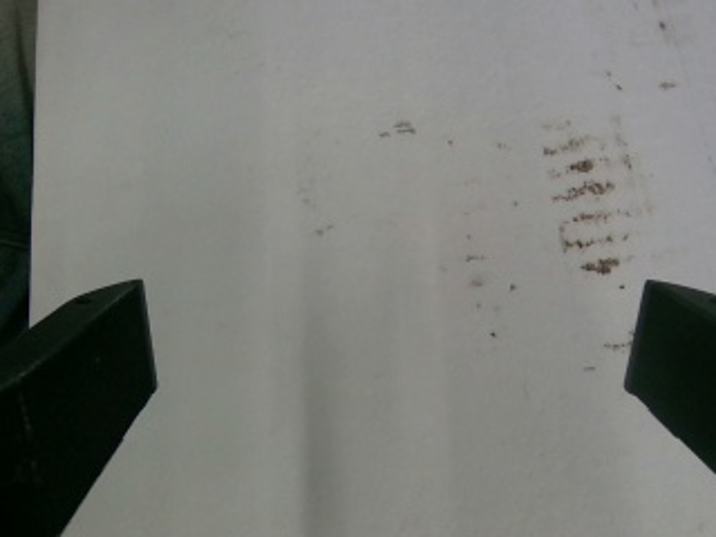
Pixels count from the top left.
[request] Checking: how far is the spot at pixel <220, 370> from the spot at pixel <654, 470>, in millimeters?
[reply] Close to 176 millimeters.
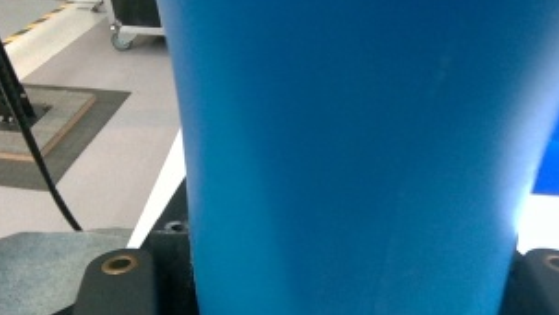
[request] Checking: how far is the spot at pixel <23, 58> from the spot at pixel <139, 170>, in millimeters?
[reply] Close to 1158 millimeters.
